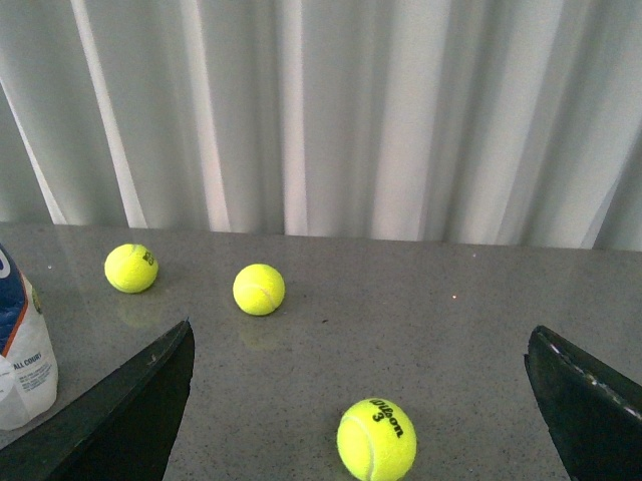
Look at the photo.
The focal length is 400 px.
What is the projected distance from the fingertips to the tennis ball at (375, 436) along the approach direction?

0.123 m

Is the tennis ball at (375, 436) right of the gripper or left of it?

right

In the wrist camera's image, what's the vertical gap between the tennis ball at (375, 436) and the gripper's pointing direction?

0.223 m down

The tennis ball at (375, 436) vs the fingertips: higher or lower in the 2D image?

lower

